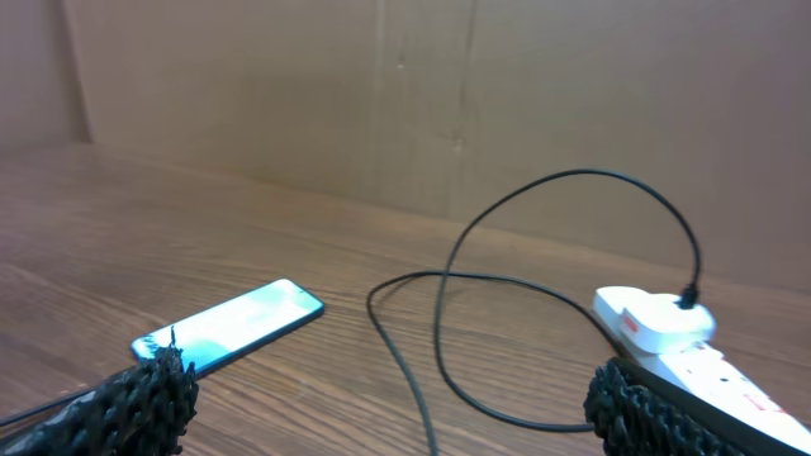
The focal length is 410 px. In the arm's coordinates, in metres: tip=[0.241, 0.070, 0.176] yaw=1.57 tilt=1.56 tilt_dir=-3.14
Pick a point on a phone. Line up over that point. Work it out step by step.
Phone: at (232, 328)
Going straight down, the gripper lands: below the picture
Error right in the picture ≈ -0.145 m
Error up in the picture ≈ 0.229 m
Picture right, in the arm's axes = (cos(yaw), sin(yaw)) = (cos(1.57), sin(1.57)) = (0.001, 1.000)
Picture up, in the arm's axes = (-sin(yaw), cos(yaw)) = (-1.000, 0.001)
Move = error right · picture right + error up · picture up = -0.145 · (0.001, 1.000) + 0.229 · (-1.000, 0.001) = (-0.229, -0.145) m
New position = tip + move = (0.241, 0.070) + (-0.229, -0.145) = (0.012, -0.075) m
Length of the move = √((-0.229)² + (-0.145)²) = 0.271 m
Already lined up (within 0.02 m)? 0.271 ≥ 0.02, so no
